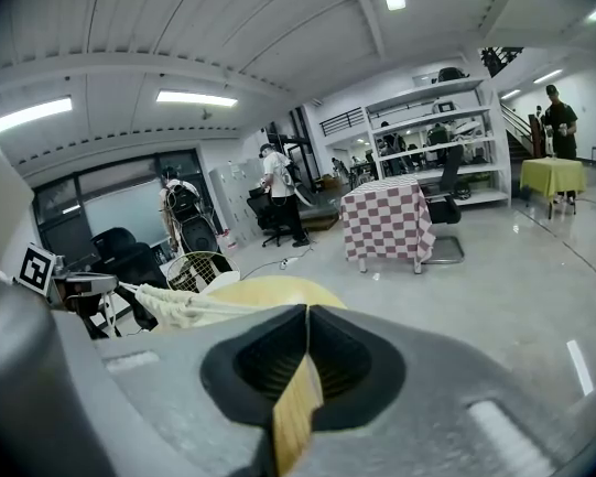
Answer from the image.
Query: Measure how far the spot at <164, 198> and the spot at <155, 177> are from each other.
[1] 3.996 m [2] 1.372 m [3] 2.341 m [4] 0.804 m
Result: 3
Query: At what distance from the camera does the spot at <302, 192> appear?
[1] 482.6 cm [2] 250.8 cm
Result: 2
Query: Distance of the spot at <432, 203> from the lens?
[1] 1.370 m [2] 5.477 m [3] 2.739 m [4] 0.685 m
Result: 1
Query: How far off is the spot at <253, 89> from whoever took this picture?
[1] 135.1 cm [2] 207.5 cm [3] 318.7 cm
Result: 2
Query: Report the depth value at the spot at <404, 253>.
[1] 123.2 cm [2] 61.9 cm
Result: 1
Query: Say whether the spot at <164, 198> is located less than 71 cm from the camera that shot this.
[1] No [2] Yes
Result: 1
